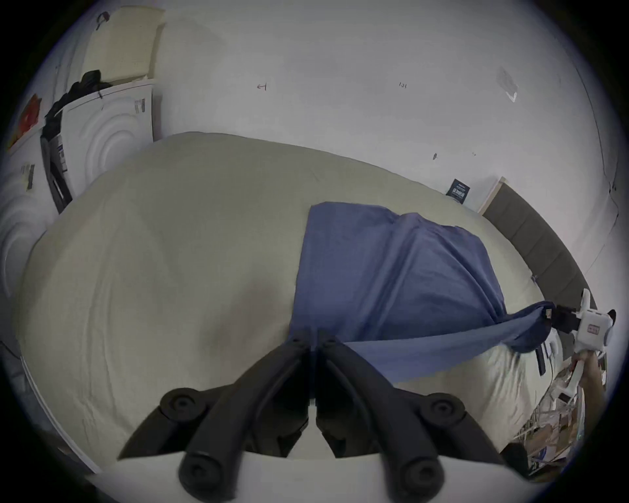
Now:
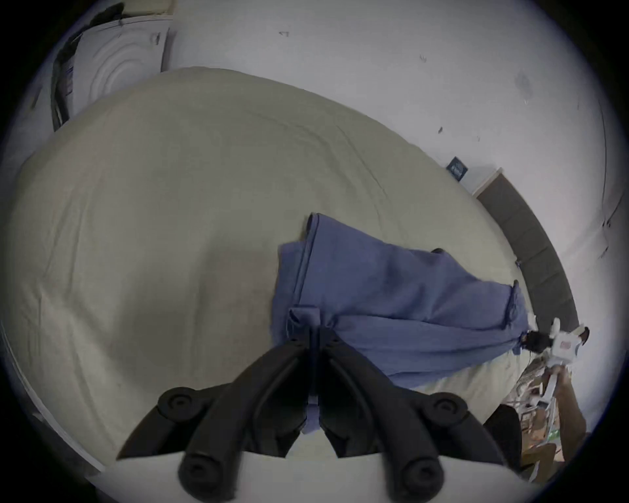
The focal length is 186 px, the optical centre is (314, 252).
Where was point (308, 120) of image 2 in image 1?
[285, 209]
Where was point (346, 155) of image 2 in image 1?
[321, 253]
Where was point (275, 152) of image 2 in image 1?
[247, 279]
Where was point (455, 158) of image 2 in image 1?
[455, 180]
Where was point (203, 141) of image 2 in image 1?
[186, 275]
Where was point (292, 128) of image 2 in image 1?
[267, 231]
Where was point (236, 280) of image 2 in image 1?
hidden
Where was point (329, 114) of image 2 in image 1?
[312, 184]
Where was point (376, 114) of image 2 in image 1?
[367, 156]
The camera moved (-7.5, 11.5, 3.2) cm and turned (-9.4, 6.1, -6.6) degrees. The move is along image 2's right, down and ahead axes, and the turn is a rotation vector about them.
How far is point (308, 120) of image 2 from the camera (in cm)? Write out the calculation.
Match in image 1: (285, 209)
Lens distortion: too large to triangulate
Estimated depth ≈ 33.2 cm
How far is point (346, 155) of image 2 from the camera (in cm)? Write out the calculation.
Match in image 1: (321, 253)
Lens distortion: too large to triangulate
Estimated depth ≈ 28.9 cm
